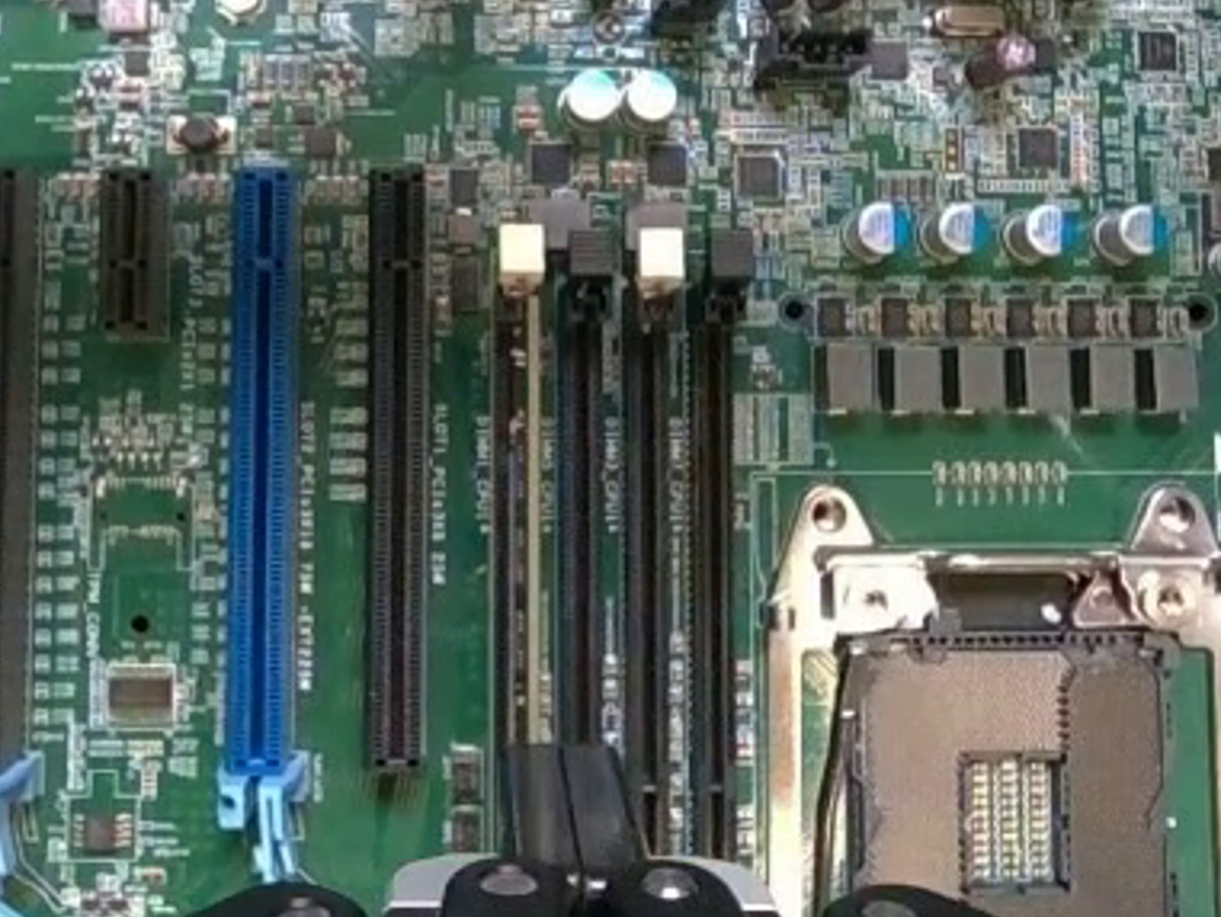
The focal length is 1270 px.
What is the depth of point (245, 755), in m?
0.186
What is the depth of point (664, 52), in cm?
20.5
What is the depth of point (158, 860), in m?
0.192
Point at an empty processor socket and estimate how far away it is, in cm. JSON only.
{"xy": [1001, 764], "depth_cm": 19.5}
